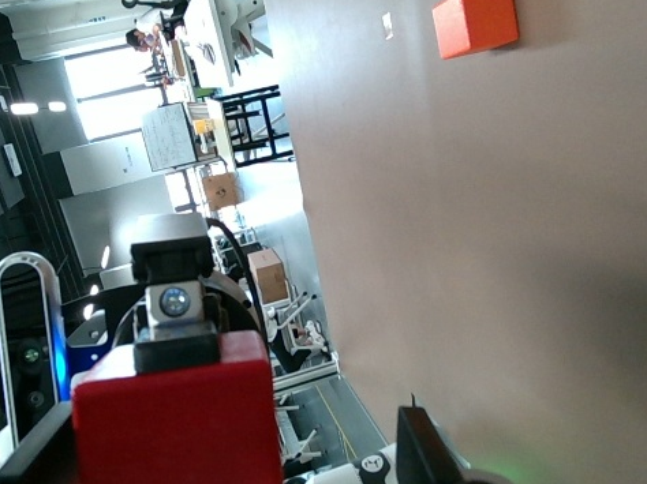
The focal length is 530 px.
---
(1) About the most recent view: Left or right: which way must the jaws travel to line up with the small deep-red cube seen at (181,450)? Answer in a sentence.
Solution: The small deep-red cube seen at (181,450) lies to the gripper's left.
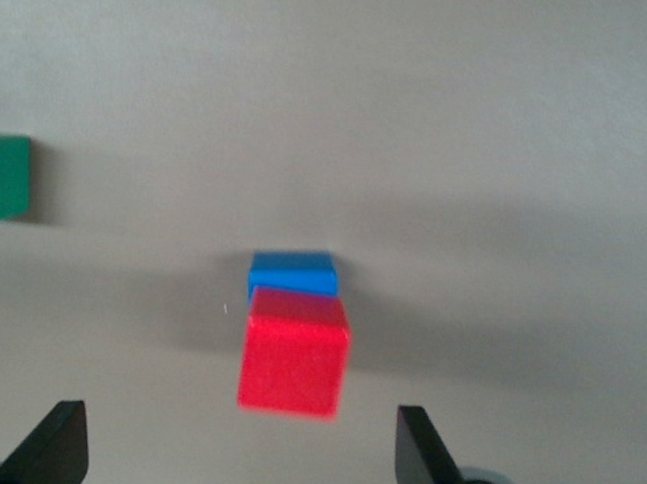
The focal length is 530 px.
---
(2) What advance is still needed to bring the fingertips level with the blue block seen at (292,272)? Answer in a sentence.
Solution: The axial distance from the jaws to the blue block seen at (292,272) is 140 mm.
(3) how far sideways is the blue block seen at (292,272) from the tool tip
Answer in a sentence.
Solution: Laterally, the blue block seen at (292,272) lies away from the gripper tips by 18 mm right.
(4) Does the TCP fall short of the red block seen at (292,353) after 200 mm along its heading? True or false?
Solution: False.
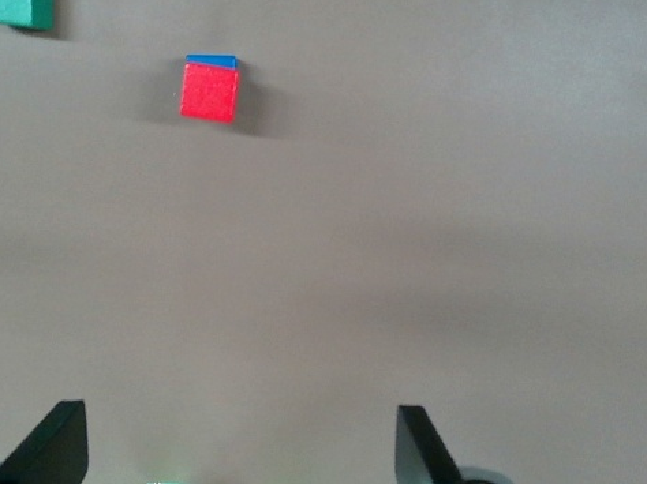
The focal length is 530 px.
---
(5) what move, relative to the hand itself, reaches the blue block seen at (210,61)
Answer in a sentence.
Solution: The move that takes the tool tip to the blue block seen at (210,61), in its own frame, is 56 mm left, 179 mm up and 383 mm forward.
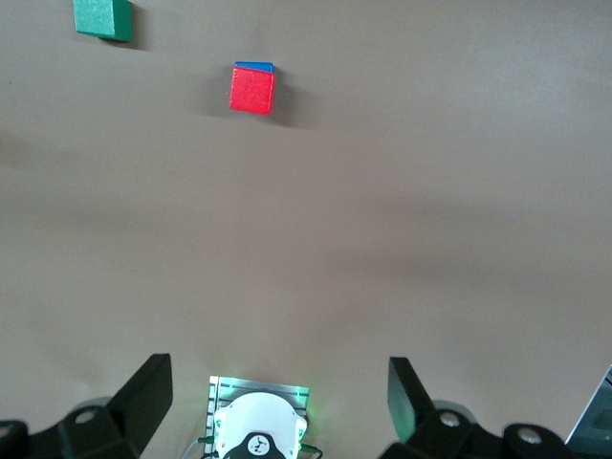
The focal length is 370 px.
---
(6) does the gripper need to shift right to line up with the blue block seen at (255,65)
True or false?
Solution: False.
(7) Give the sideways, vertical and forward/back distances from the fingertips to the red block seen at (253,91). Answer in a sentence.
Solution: To touch the red block seen at (253,91), the robot must shift its gripper 55 mm left, 200 mm up and 329 mm forward.
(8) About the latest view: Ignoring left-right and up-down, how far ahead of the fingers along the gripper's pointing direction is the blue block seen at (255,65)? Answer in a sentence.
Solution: The blue block seen at (255,65) lies ahead of the gripper tips, along the gripper axis, by 350 mm.
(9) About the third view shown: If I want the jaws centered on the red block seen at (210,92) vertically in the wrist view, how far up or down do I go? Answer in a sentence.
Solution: To bring the jaws onto the red block seen at (210,92) vertically in the wrist view, the gripper should travel 148 mm up.
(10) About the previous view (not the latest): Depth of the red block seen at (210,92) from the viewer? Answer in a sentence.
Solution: The camera is separated from the red block seen at (210,92) by 510 mm.
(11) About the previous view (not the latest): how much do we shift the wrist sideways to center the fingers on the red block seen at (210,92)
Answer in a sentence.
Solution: Relative to the jaws, the side-to-side position of the red block seen at (210,92) is 54 mm left.
